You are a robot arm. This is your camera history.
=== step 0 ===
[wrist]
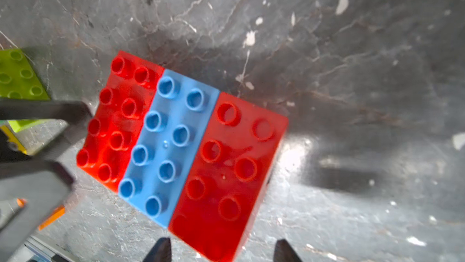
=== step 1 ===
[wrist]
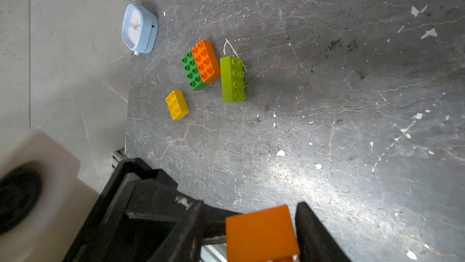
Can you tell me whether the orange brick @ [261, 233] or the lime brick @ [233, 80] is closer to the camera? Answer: the orange brick
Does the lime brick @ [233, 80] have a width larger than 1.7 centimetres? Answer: yes
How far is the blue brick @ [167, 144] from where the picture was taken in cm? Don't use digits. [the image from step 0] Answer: ten centimetres
